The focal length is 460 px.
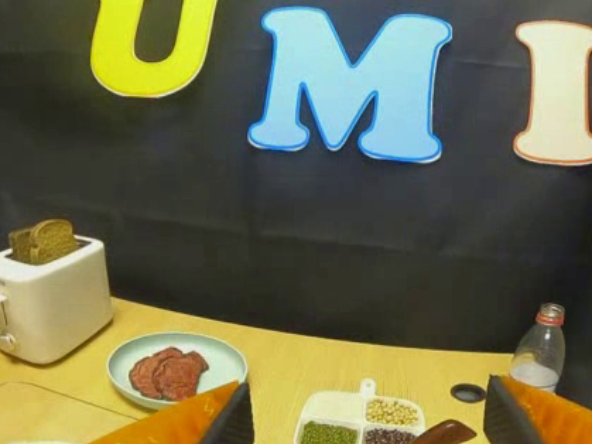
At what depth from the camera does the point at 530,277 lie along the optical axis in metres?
0.727

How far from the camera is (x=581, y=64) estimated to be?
652 millimetres

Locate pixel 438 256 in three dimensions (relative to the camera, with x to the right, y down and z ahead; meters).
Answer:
(0.250, 0.072, 0.771)

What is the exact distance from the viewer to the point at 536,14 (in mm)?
668

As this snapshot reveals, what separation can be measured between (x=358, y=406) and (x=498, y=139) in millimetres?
543

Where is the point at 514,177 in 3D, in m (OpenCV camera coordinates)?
(0.376, -0.085, 0.716)

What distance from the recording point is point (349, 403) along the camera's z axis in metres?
0.555

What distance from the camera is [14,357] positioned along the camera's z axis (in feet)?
1.964

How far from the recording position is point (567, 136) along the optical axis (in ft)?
2.221

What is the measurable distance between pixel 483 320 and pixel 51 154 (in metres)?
0.997

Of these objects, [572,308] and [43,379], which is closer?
[43,379]

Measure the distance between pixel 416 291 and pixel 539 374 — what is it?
1.268 ft

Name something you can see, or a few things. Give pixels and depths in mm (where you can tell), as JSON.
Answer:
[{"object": "small bottle", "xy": [539, 348], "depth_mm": 412}, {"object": "clear board", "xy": [16, 422]}, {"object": "white toaster", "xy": [44, 301], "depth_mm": 581}]

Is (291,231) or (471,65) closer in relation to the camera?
(471,65)

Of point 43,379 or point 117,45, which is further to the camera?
point 117,45

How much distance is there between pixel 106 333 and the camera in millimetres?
732

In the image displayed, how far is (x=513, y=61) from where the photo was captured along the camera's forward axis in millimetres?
693

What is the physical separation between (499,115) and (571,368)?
0.554m
